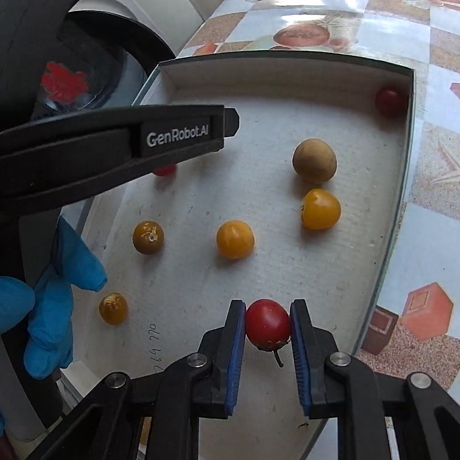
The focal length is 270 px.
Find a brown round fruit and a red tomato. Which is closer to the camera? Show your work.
Brown round fruit: at (314, 160), depth ≈ 13.7 cm
Red tomato: at (267, 322), depth ≈ 11.0 cm
Comparison: 11.0 < 13.7
Closer: red tomato
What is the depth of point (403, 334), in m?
0.126
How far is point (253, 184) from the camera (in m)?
0.167
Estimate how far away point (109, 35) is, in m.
0.319
